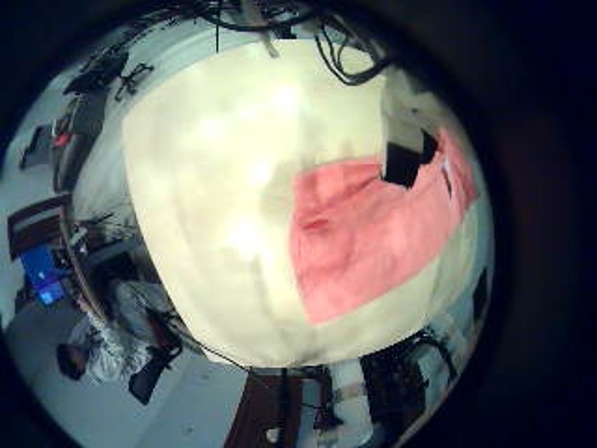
Input: What's the z-distance of the point at [258, 251] from the camera? Reply in plain English.
Output: Close to 0.218 metres.
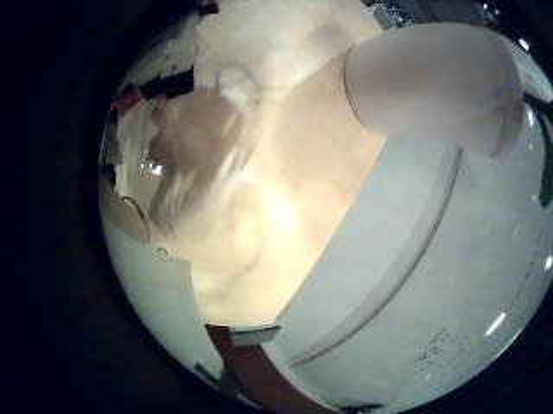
Input: What's the z-distance of the point at [400, 245] from the camera? Reply in plain English.
Output: Close to 0.535 metres.
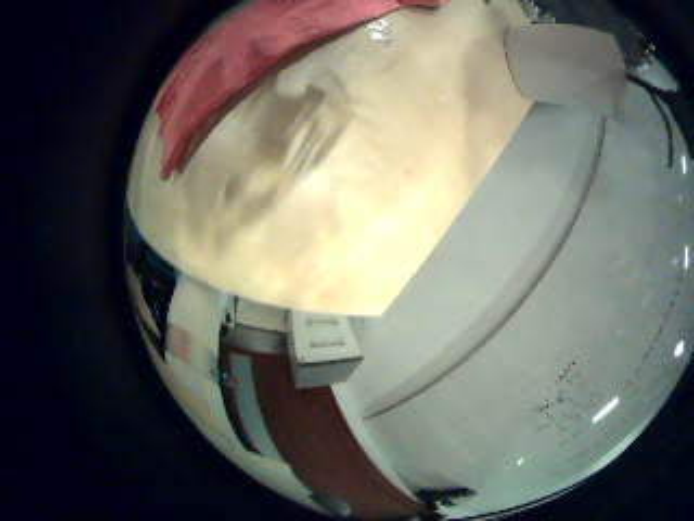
Input: What's the z-distance of the point at [369, 276] from the camera? Reply in plain English.
Output: Close to 0.248 metres.
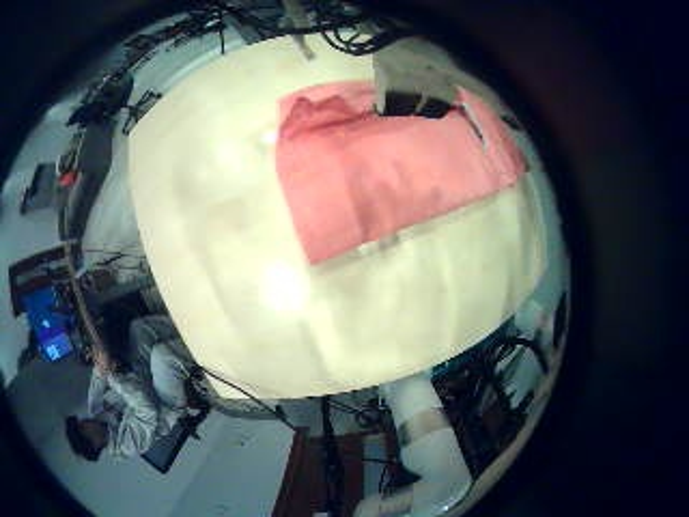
Input: What's the z-distance of the point at [330, 250] from the camera? Reply in plain English.
Output: Close to 0.165 metres.
